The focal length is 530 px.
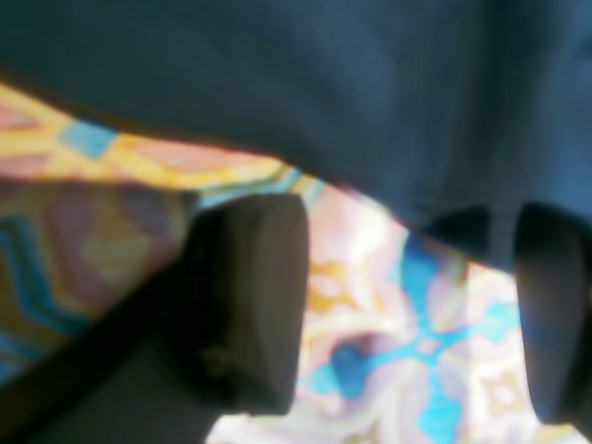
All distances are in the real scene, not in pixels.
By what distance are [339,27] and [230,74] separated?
26 mm

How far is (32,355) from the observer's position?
0.11m

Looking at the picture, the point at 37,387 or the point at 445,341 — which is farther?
the point at 445,341

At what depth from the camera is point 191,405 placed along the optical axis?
8.5 centimetres

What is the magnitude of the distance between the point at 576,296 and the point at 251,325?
5.2 cm

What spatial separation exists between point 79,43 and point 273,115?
38 millimetres

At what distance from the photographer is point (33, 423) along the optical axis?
5.9cm

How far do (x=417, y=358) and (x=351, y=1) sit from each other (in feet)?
0.29

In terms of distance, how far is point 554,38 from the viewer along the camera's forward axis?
122mm

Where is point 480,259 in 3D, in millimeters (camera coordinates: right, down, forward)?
(49, 10, 133)

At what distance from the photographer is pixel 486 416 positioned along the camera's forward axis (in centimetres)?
13.6

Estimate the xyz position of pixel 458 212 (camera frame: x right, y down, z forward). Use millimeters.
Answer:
(40, -2, 125)

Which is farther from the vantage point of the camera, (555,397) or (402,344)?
(402,344)

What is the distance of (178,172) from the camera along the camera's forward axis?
11.7 centimetres

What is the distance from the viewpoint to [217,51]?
116 millimetres

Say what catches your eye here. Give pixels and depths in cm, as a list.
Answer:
- t-shirt [457,58]: 12.0 cm

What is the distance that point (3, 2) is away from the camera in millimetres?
109

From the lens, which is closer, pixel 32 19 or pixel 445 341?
pixel 32 19
